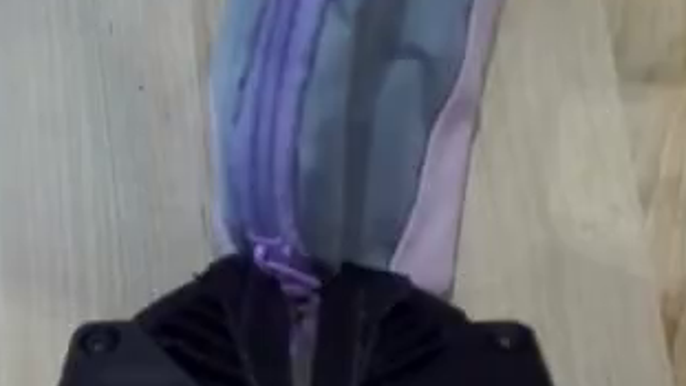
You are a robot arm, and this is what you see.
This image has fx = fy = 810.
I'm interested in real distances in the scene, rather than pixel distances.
Can you measure pixel (658, 325) to pixel (541, 162)? 61 mm
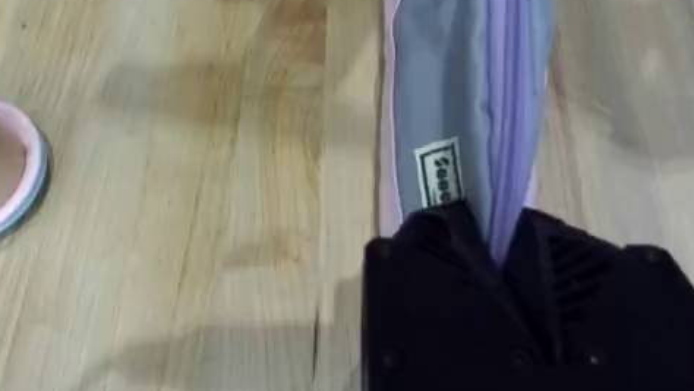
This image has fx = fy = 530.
Can you measure pixel (363, 71) to pixel (81, 248)? 174 mm
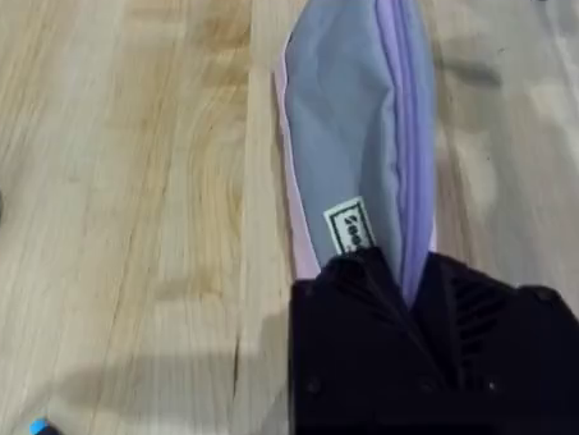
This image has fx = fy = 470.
Can you measure the small white label seen at (348, 228) to the worktop seen at (133, 248)? 140 mm
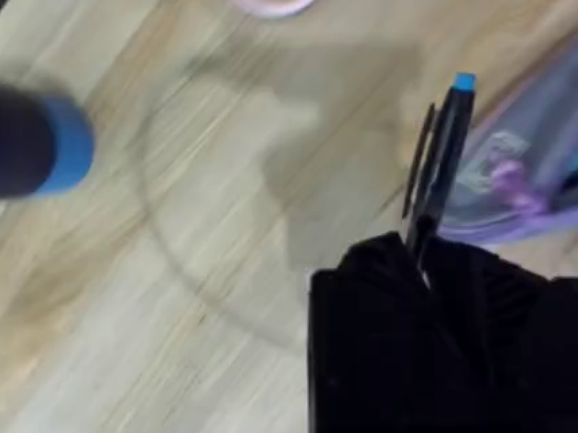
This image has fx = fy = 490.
Can you measure pixel (215, 127) to pixel (56, 236)? 152 mm
